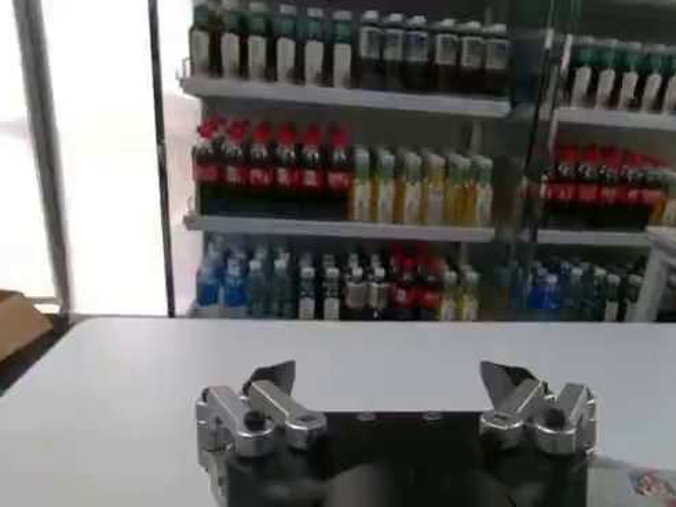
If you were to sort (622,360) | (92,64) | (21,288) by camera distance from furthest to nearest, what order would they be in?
1. (21,288)
2. (92,64)
3. (622,360)

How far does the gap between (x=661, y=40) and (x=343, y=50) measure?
117.3 cm

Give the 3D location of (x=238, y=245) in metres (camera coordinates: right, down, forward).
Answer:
(-0.316, -0.024, 1.478)

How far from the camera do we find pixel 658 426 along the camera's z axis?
395 millimetres

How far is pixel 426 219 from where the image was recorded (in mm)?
1305

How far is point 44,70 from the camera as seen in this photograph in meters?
1.671

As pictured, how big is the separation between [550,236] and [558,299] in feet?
0.771

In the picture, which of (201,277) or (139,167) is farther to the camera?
(139,167)

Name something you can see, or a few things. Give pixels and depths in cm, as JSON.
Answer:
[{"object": "shirt", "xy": [672, 485], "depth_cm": 33.0}]

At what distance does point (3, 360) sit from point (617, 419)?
199.3 centimetres

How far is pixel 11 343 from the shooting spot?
1.692 metres

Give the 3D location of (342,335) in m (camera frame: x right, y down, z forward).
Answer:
(0.006, 0.095, 0.527)

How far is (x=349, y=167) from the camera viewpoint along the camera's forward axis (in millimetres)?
1259

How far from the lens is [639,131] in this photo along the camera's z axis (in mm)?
1604

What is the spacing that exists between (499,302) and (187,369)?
41.70 inches

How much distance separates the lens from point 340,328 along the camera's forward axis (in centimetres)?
54.1

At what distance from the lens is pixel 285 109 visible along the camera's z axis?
1.487 meters

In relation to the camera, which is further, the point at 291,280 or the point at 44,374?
the point at 291,280
